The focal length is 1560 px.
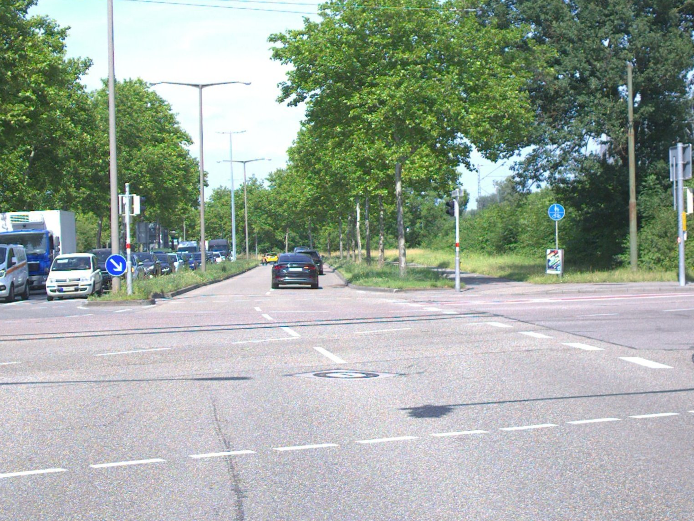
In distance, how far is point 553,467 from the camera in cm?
1025

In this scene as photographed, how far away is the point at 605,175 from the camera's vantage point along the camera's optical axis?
66.6m

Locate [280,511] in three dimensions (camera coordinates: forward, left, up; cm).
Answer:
(863, 37, -138)

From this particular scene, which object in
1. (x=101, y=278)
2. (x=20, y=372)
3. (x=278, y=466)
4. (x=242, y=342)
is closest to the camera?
(x=278, y=466)

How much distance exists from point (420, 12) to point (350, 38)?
10.9ft

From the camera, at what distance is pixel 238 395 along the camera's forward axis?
1480 cm

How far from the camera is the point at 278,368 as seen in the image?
1794 cm

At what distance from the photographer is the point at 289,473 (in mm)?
9860

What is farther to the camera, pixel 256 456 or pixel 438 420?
pixel 438 420

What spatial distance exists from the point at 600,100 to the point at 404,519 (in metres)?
56.4

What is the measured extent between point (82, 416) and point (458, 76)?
4422 cm

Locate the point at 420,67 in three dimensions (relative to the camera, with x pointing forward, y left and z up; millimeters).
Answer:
(57640, -2692, 7082)

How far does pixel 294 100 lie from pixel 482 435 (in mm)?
48790

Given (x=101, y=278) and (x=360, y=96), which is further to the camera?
(x=360, y=96)

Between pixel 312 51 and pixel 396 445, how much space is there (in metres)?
48.3

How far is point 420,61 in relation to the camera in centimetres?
5773

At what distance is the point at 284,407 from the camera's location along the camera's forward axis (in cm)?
1375

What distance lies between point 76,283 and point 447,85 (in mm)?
15043

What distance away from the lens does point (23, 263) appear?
51953 millimetres

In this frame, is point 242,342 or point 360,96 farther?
point 360,96

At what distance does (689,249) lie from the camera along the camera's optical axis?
58735 mm

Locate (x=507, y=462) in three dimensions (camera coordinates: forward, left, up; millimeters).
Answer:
(10412, -1069, -1337)

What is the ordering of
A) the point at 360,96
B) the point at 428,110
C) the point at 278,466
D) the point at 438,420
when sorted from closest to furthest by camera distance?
the point at 278,466, the point at 438,420, the point at 428,110, the point at 360,96
